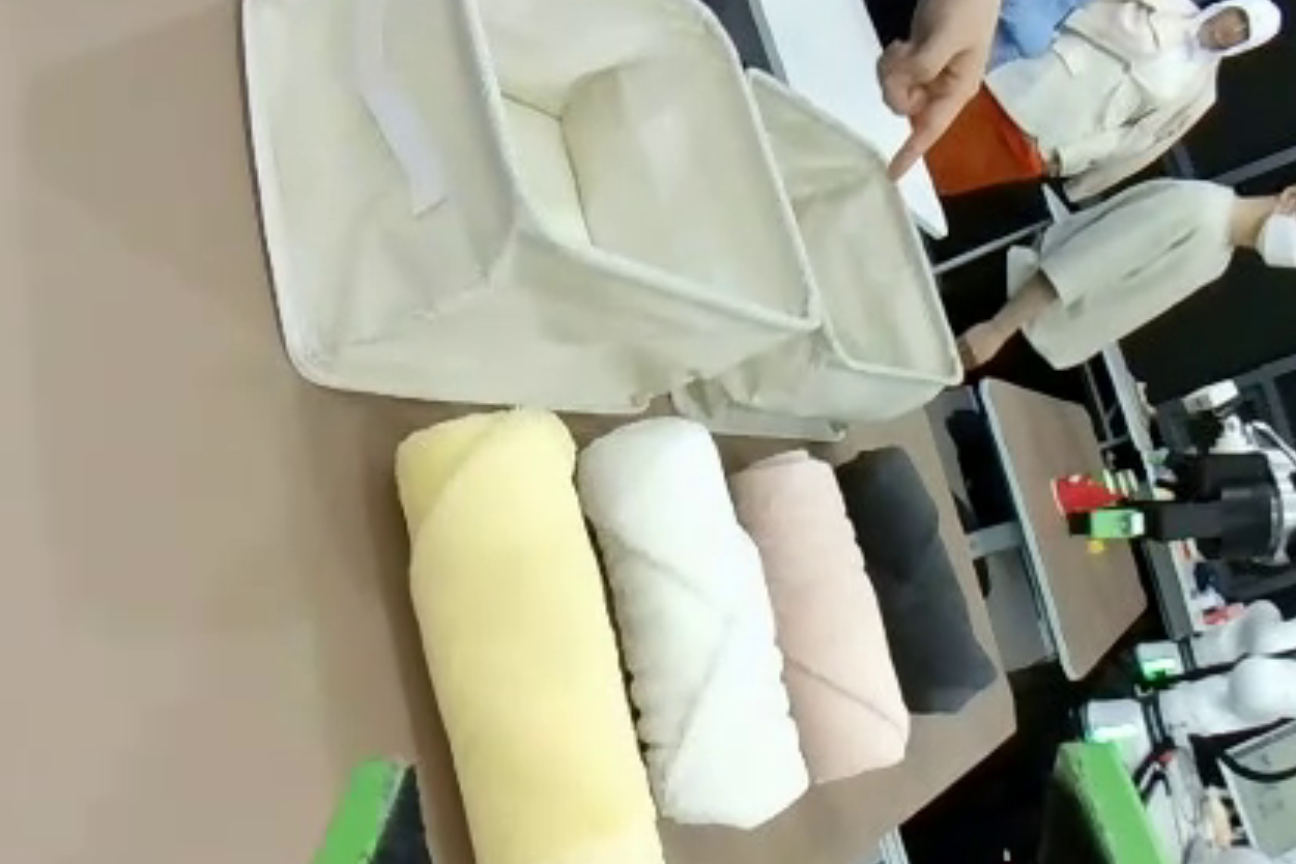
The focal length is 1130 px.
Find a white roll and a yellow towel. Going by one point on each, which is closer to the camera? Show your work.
White roll: at (685, 576), depth: about 55.4 cm
Yellow towel: at (508, 576), depth: about 44.1 cm
Depths: 44.1 < 55.4
Closer: yellow towel
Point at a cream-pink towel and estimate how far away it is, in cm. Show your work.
Pixel: (853, 716)
Edges: (779, 458), (866, 770)
Span in pixels = sqrt((866 - 779)^2 + (770 - 458)^2) = 324 px
Real span: about 20.6 cm
Distance = focal length * real span / span in pixels = 1130 * 20.6 / 324 = 71.8 cm
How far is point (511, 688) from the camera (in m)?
0.43
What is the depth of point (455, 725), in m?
0.44
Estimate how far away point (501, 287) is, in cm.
43.0
